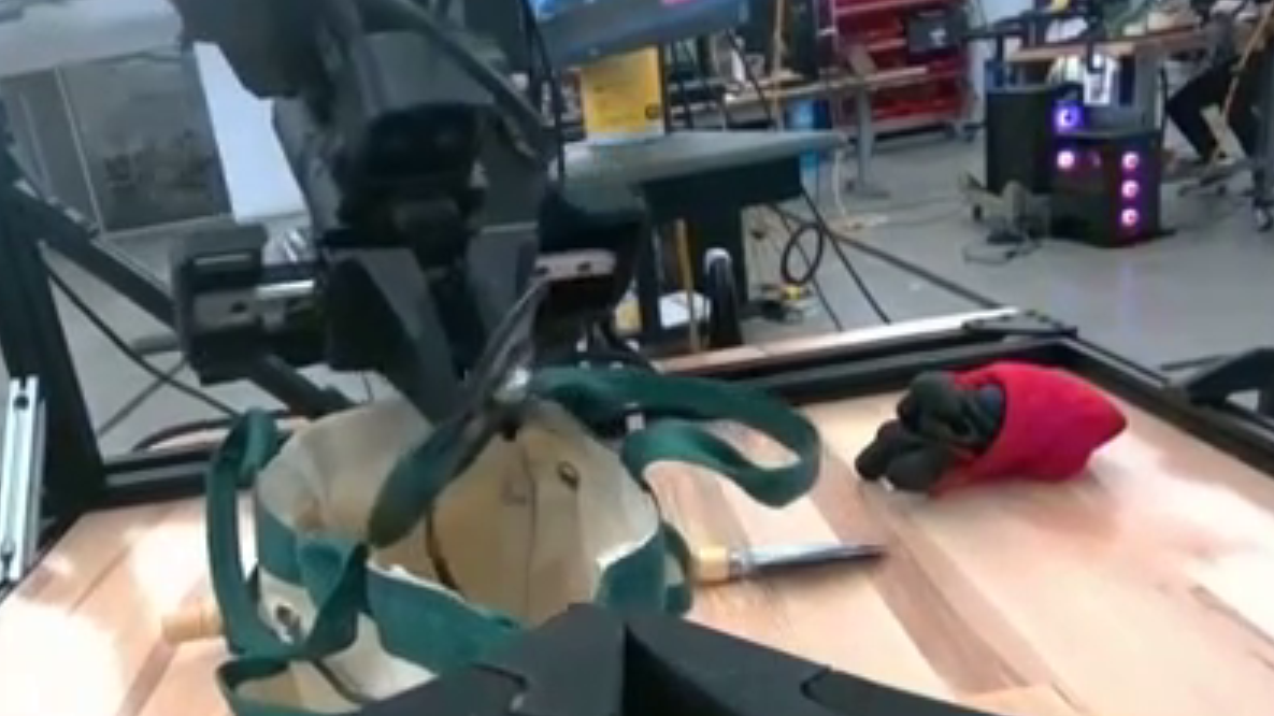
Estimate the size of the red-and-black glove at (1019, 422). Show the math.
Actual size ≈ 12.6 cm
Edges: (878, 437), (1116, 412)
Size in the image = √((1116 - 878)² + (437 - 412)²) = 239 px
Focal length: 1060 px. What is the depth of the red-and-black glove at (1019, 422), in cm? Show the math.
Distance from the camera = focal length × actual size / size in the image = 1060 × 12.6 / 239 = 55.9 cm
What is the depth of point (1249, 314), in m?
3.244
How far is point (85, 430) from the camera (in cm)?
76.2
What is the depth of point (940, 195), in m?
4.883
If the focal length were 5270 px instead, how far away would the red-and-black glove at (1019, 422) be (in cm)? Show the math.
Distance from the camera = focal length × actual size / size in the image = 5270 × 12.6 / 239 = 277.8 cm
